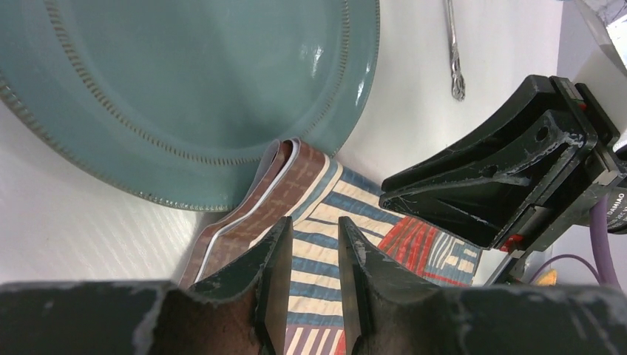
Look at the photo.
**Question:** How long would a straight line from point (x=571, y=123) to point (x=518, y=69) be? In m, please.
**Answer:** I'd say 0.371 metres.

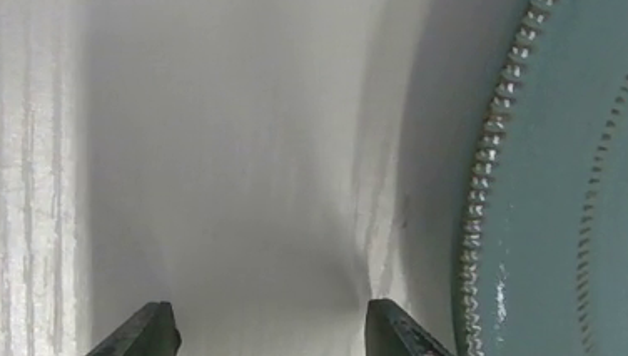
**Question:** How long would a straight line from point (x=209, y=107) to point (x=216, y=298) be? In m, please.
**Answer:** I'd say 0.040 metres.

